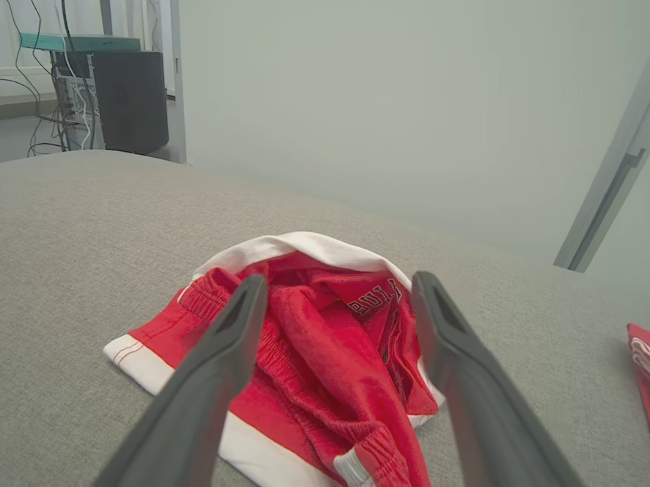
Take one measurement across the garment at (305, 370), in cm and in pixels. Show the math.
True size ≈ 14.9 cm
Endpoints: (226, 460), (396, 267)
Apparent size = √((396 - 226)² + (460 - 267)²) = 257 px
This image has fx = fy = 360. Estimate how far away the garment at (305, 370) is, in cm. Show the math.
Depth = focal length · true size / apparent size = 360 · 14.9 / 257 = 20.9 cm
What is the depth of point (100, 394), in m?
0.231
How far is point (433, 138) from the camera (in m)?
0.752
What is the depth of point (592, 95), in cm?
62.2
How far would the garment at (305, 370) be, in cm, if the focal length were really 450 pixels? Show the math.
Depth = focal length · true size / apparent size = 450 · 14.9 / 257 = 26.1 cm
